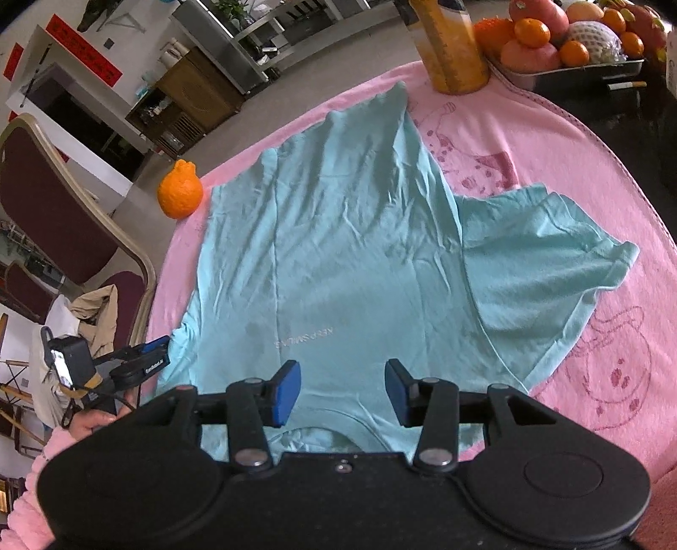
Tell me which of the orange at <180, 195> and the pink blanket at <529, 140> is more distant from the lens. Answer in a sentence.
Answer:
From the camera's viewpoint, the farther of the orange at <180, 195> and the pink blanket at <529, 140> is the orange.
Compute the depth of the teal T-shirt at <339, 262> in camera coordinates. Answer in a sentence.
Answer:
The camera's distance to the teal T-shirt at <339, 262> comes out to 31.8 cm.
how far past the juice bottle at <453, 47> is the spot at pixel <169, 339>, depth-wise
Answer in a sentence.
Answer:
From the camera, the spot at pixel <169, 339> is more distant than the juice bottle at <453, 47> by 8.4 cm.
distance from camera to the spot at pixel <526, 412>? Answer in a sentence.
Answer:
From the lens, the spot at pixel <526, 412> is about 7.4 cm away.
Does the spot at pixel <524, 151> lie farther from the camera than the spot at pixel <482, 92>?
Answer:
nope
